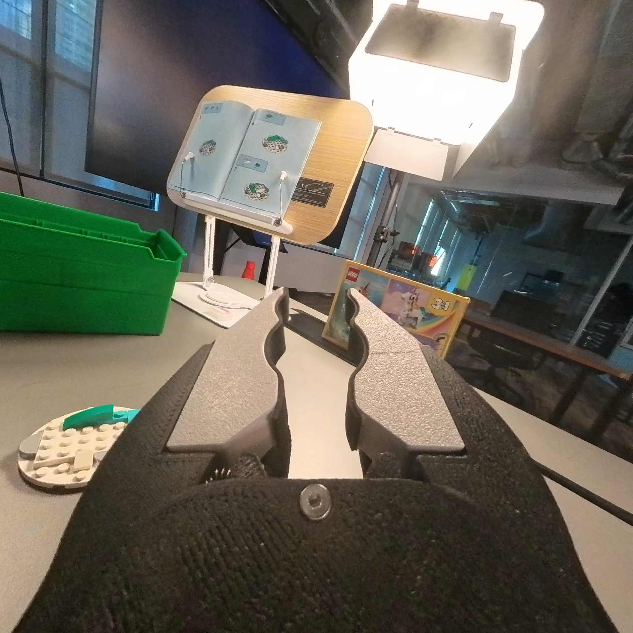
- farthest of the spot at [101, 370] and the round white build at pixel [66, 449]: the spot at [101, 370]
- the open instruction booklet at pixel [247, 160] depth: 44.7 centimeters
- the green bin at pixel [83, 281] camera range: 25.6 centimeters
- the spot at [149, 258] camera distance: 27.5 centimeters
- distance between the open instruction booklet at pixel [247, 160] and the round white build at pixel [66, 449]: 44.6 centimeters
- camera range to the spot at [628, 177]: 320.7 centimeters
